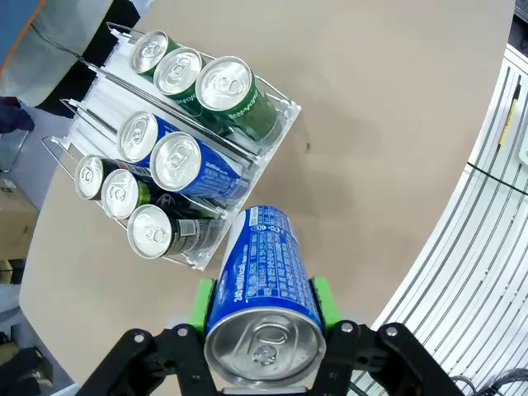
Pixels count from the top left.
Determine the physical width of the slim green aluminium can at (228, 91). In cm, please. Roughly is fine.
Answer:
Looks like 4 cm.
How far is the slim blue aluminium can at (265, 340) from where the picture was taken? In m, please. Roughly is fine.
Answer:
I'd estimate 0.11 m.
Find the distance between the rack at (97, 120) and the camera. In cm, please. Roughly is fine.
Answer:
45 cm, roughly.
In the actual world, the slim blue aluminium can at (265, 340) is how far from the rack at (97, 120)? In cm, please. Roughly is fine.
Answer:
It's about 49 cm.
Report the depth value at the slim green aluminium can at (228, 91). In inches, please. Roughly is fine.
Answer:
Estimated at 9 in.
